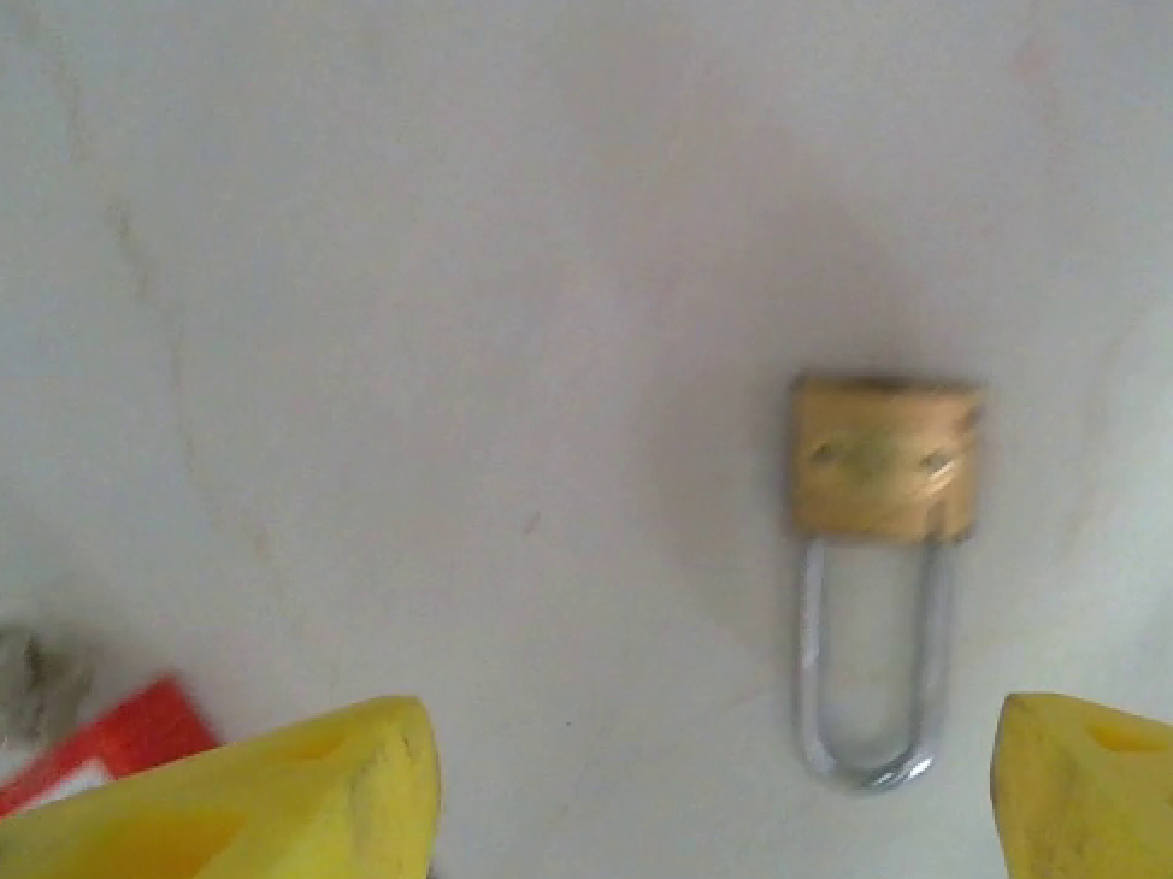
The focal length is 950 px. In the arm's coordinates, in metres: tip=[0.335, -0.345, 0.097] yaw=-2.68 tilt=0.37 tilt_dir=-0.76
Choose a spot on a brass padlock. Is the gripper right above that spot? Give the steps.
Brass padlock: pixel (887, 458)
Spot straight below the gripper: (768, 548)
Gap right in the picture ≈ 0.020 m
Gap up in the picture ≈ 0.019 m
Picture right, in the arm's axes = (cos(yaw), sin(yaw)) = (cos(-2.68), sin(-2.68)) = (-0.895, -0.445)
Picture up, in the arm's axes = (-sin(yaw), cos(yaw)) = (0.445, -0.895)
Move = gap right × picture right + gap up × picture up = 0.020 × (-0.895, -0.445) + 0.019 × (0.445, -0.895) = (-0.009, -0.026) m
New position = tip + move = (0.335, -0.345) + (-0.009, -0.026) = (0.326, -0.371) m
Length of the move = √((-0.009)² + (-0.026)²) = 0.028 m
Lined up (within 0.02 m)? 0.028 ≥ 0.02, so no
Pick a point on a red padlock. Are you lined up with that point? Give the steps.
Red padlock: pixel (95, 747)
Spot straight below the gripper: (768, 548)
Gap right in the picture ≈ -0.121 m
Gap up in the picture ≈ -0.035 m
Picture right, in the arm's axes = (cos(yaw), sin(yaw)) = (cos(-2.68), sin(-2.68)) = (-0.895, -0.445)
Picture up, in the arm's axes = (-sin(yaw), cos(yaw)) = (0.445, -0.895)
Move = gap right × picture right + gap up × picture up = -0.121 × (-0.895, -0.445) + (-0.035) × (0.445, -0.895) = (0.093, 0.085) m
New position = tip + move = (0.335, -0.345) + (0.093, 0.085) = (0.428, -0.260) m
Length of the move = √(0.093² + 0.085²) = 0.126 m
Lined up (within 0.02 m)? 0.126 ≥ 0.02, so no
